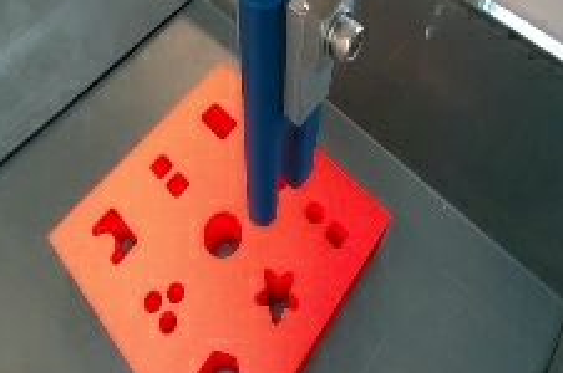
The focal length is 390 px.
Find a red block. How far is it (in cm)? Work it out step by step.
Location: (165, 249)
Opposite edges: (117, 166), (307, 356)
Span in pixels = √((307 − 117)² + (356 − 166)²) = 269 px
Physical span ≈ 22.8 cm
Depth = focal length × physical span ÷ span in pixels = 390 × 22.8 ÷ 269 = 33.1 cm
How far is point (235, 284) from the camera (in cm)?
33.8
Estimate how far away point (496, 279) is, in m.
0.387
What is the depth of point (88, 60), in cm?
49.7
